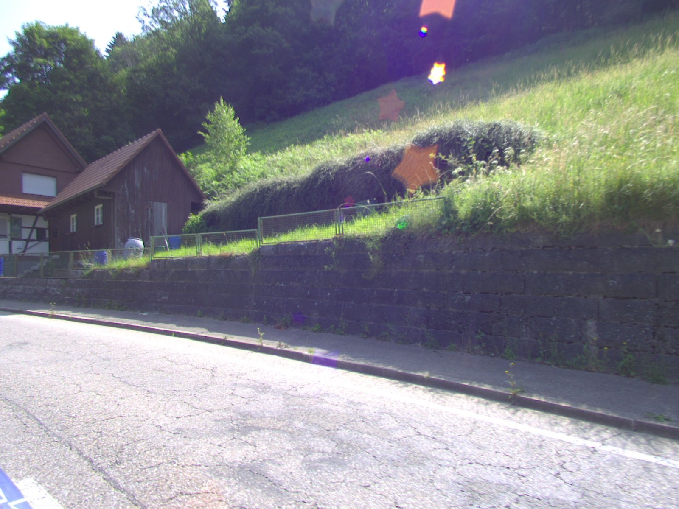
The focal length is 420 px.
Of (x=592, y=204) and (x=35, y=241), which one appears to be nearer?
(x=592, y=204)

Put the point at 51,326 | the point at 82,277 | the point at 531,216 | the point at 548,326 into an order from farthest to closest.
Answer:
the point at 82,277 > the point at 51,326 > the point at 531,216 > the point at 548,326

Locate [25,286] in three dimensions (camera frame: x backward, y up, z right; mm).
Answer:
(-14950, -1147, -11458)

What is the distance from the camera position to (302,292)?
8.50m

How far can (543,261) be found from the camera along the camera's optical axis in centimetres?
584

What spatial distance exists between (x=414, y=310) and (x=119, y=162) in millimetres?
13556

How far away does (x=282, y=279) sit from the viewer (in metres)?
8.95

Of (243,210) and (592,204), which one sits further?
(243,210)

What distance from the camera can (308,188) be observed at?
43.2 ft

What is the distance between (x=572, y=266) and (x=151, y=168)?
50.3 feet

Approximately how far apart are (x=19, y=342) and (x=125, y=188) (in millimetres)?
8896

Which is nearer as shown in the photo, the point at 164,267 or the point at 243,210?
the point at 164,267

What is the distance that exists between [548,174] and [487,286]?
5.76 feet

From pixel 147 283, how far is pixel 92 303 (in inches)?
105

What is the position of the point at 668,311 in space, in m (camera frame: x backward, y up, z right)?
(-4.92, -0.62, 3.68)

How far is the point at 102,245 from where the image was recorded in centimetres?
1572

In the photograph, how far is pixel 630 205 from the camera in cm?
536

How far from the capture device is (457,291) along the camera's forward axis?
21.6ft

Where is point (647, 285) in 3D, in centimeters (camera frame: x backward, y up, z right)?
(-510, -35, 357)

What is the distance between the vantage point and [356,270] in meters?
7.86

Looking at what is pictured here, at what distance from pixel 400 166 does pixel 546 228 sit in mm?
5606

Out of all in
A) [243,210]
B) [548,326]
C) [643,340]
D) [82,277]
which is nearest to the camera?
[643,340]

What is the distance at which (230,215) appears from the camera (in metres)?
15.7
